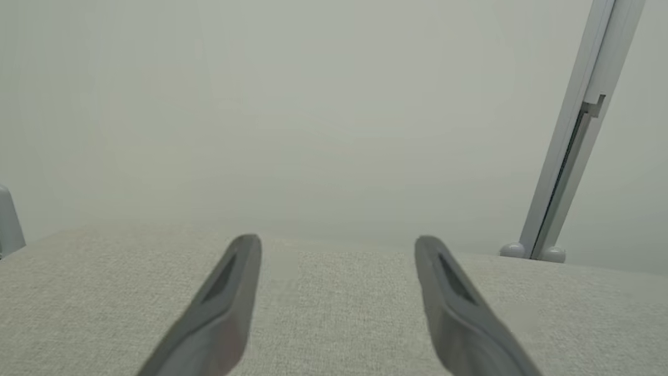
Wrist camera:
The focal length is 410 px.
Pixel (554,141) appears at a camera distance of 650 mm.
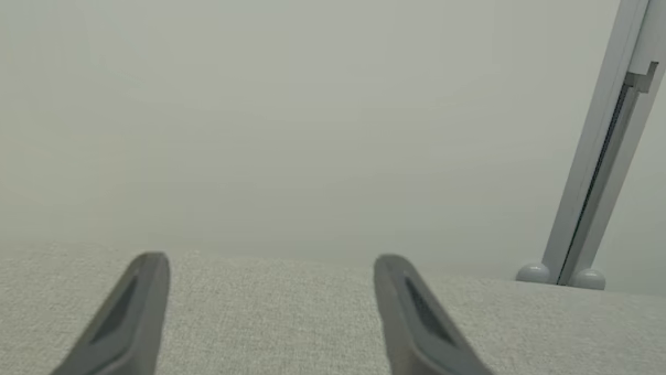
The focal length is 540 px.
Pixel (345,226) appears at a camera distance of 734 mm.
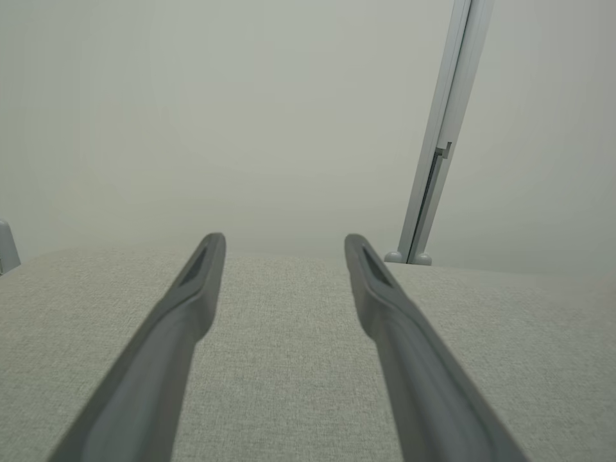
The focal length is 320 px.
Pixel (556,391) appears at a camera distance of 264 mm.
